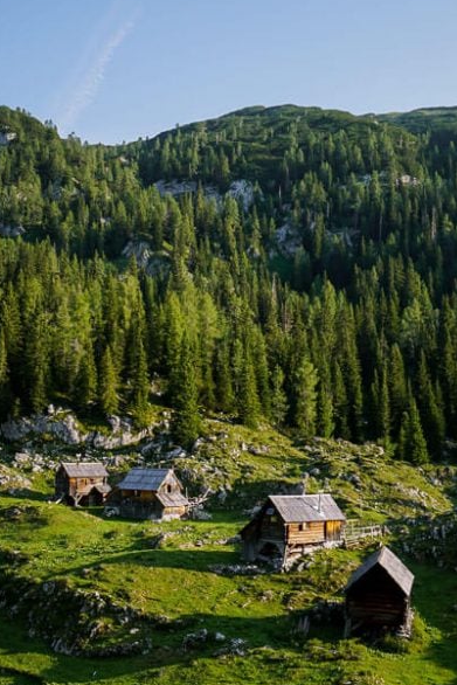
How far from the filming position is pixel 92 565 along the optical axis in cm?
5281

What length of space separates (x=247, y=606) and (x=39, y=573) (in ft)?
54.9

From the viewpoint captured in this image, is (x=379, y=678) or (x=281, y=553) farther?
(x=281, y=553)

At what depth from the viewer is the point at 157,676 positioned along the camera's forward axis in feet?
122

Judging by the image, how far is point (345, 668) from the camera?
1441 inches

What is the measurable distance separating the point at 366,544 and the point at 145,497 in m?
26.4

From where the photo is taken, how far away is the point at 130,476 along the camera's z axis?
77.9 metres

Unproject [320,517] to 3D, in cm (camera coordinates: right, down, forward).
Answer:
(838, 1614, 5895)

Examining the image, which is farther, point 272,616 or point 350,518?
point 350,518

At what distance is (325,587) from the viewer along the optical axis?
50.9 metres

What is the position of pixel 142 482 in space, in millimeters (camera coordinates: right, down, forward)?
(-9867, 16582, 76383)

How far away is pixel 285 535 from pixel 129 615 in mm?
16921

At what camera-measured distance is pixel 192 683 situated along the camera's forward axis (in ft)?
119

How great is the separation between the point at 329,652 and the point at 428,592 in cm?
1458

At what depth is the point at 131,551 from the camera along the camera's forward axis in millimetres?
58094

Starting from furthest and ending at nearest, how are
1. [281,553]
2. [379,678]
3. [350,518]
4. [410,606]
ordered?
[350,518] → [281,553] → [410,606] → [379,678]

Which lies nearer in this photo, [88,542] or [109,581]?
[109,581]

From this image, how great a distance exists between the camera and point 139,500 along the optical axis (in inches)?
3016

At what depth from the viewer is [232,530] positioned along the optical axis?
67.9 meters

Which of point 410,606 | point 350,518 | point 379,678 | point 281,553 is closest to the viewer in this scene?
point 379,678

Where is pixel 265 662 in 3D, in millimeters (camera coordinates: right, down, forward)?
(2220, 18986, 38115)

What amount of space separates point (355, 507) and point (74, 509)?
32.3 metres

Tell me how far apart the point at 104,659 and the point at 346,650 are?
49.2 ft
